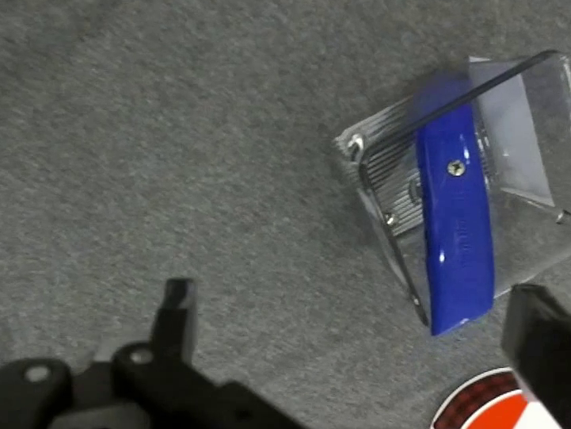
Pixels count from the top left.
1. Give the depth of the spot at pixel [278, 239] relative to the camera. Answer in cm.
33.7
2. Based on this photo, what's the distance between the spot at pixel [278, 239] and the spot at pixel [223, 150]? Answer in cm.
6.2
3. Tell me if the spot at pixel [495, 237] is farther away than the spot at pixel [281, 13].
yes
